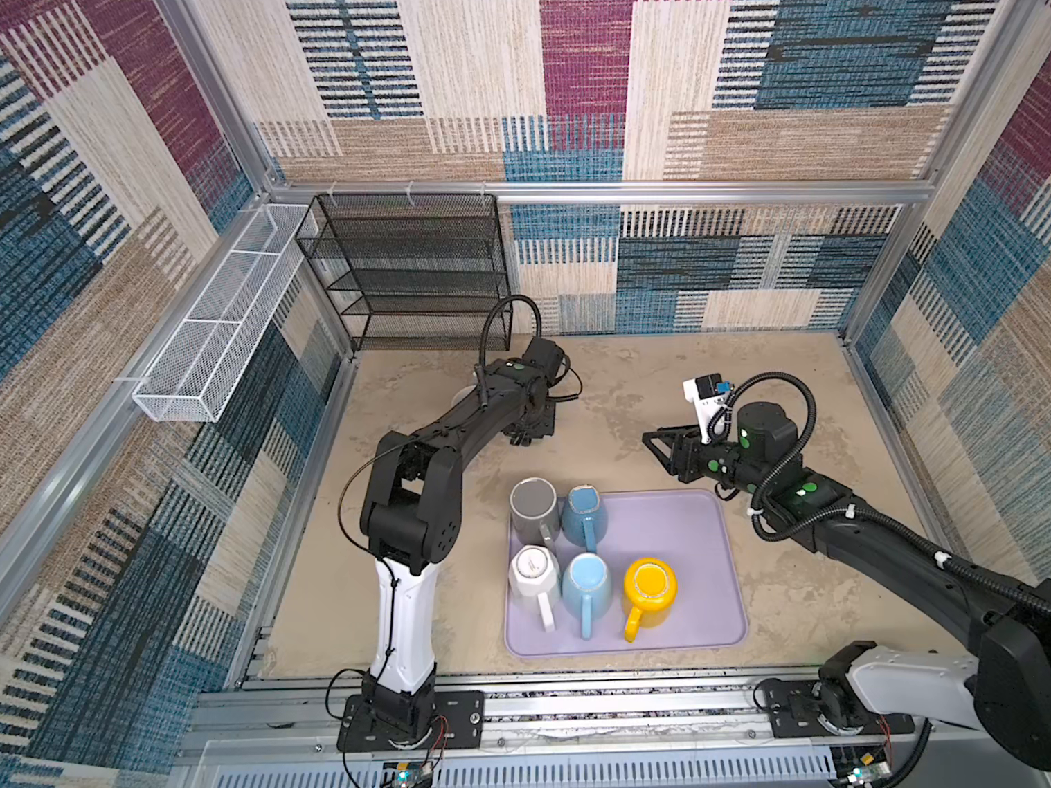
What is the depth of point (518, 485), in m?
0.861
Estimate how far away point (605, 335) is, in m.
1.263
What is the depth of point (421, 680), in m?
0.653
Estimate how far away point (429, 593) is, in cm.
62.4
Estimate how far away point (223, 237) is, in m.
0.847
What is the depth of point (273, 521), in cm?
96.9
